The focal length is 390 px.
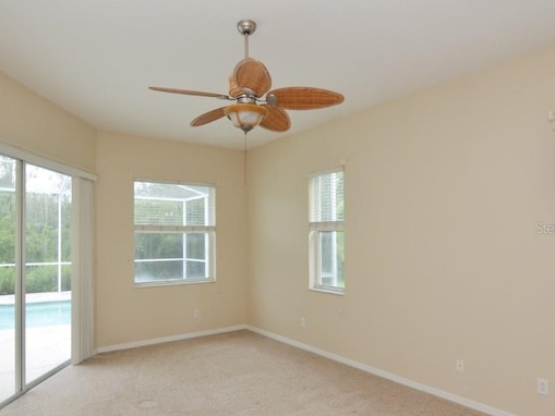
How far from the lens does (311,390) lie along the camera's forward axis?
3.49 m

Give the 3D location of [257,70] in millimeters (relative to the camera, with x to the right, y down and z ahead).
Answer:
(-106, -706, 2048)

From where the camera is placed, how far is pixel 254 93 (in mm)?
2180

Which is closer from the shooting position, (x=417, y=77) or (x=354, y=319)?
(x=417, y=77)

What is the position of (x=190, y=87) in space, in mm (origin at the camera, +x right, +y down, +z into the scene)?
(-782, -1068, 3493)

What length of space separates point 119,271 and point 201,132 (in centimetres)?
204

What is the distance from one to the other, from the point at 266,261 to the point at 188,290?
117 centimetres

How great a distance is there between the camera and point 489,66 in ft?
10.6

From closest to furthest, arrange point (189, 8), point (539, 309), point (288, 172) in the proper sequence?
point (189, 8), point (539, 309), point (288, 172)

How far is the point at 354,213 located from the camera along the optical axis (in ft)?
14.1

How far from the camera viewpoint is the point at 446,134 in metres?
3.53

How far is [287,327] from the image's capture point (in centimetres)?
511

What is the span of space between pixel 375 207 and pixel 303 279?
1.39 metres

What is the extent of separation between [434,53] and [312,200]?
2255mm

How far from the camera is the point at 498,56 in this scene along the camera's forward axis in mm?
3066

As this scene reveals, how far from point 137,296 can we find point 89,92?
259cm

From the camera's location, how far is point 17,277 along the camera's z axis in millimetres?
3232

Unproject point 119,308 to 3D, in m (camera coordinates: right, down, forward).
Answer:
(-1.98, 1.26, 4.72)

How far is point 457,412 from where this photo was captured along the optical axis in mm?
3116

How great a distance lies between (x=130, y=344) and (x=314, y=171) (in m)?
3.16

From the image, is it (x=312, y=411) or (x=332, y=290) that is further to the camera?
(x=332, y=290)

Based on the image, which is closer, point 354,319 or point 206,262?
point 354,319

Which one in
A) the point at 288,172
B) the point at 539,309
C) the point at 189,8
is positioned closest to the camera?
the point at 189,8
